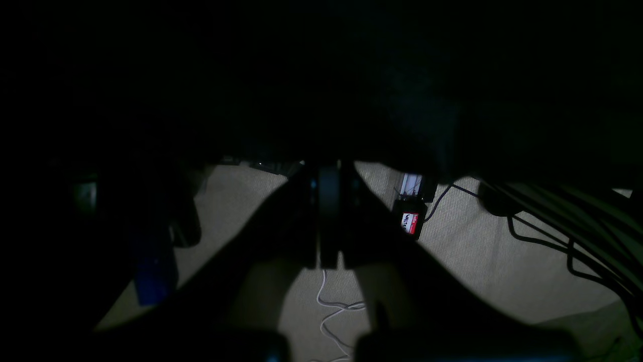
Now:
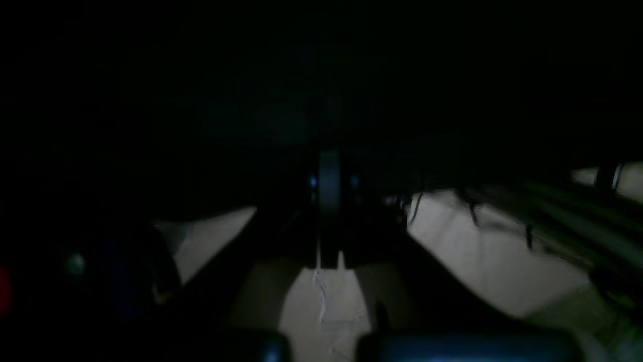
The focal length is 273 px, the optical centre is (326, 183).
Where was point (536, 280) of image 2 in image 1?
[544, 297]
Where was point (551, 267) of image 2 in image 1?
[563, 287]
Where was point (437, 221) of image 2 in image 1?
[455, 222]
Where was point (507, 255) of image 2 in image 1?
[520, 267]
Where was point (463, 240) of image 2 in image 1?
[478, 244]
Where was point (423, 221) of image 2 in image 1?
[439, 221]
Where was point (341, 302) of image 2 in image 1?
[341, 283]
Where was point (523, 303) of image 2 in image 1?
[525, 317]
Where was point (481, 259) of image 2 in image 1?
[493, 266]
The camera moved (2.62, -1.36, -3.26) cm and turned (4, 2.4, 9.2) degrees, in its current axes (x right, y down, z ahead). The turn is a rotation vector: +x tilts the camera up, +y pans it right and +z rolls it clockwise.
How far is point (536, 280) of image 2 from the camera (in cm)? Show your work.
Same point in image 1: (544, 297)
Lens distortion: small
Corrected for the turn = (544, 297) rotated by (-4, -2.4, -9.2) degrees = (548, 280)
Shift in x = 548 − 536 = 12 px
Pixels from centre = 548 − 326 = 222 px
Depth = (focal length × move right − pixels from centre × move ahead) ÷ shift = (273 × 2.62 − 222 × (-3.26)) ÷ 12 = (715.26 − (-723.72)) ÷ 12 = 1438.98 ÷ 12 = 119.9 cm
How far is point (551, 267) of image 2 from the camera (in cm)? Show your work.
Same point in image 1: (563, 287)
Lens distortion: small
Corrected for the turn = (563, 287) rotated by (-4, -2.4, -9.2) degrees = (564, 267)
Shift in x = 564 − 551 = 13 px
Pixels from centre = 564 − 326 = 238 px
Depth = (focal length × move right − pixels from centre × move ahead) ÷ shift = (273 × 2.62 − 238 × (-3.26)) ÷ 13 = (715.26 − (-775.88)) ÷ 13 = 1491.14 ÷ 13 = 114.7 cm
